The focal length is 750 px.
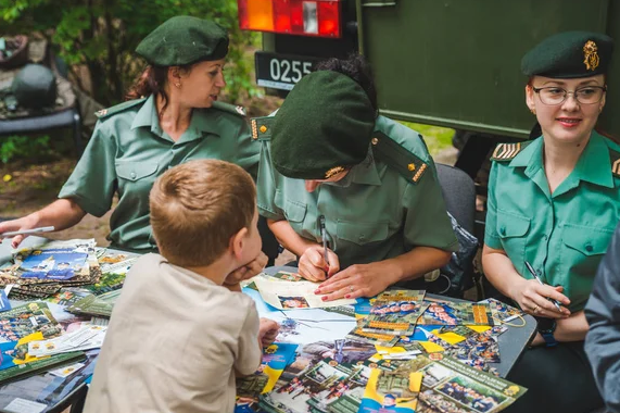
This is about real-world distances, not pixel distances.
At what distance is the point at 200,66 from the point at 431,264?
3.90ft

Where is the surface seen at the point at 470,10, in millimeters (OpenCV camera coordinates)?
(712, -868, 3303)

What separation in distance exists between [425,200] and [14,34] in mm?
4883

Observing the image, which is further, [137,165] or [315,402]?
[137,165]

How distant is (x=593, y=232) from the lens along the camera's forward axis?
2.40 meters

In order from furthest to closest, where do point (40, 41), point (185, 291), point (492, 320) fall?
point (40, 41) → point (492, 320) → point (185, 291)

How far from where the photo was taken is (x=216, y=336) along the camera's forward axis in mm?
1664

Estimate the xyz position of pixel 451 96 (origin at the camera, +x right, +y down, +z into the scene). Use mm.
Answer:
(668, -521, 3530)

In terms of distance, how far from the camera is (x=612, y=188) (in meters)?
2.39

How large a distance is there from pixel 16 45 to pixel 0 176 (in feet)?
3.73

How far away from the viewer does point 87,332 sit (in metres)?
2.22

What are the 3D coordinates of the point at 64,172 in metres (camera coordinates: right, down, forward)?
(-2.07, -0.29, 6.34)

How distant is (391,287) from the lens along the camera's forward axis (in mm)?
2483

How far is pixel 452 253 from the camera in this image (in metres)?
2.73

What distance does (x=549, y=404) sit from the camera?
2.32 m

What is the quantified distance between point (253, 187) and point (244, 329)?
354mm

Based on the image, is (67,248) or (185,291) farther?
(67,248)

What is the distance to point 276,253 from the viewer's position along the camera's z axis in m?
3.25

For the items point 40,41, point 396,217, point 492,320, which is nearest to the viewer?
point 492,320

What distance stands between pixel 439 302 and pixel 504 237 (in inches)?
18.5

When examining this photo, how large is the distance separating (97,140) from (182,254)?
148 cm

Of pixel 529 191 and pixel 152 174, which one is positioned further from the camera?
pixel 152 174

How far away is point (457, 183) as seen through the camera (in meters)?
2.93
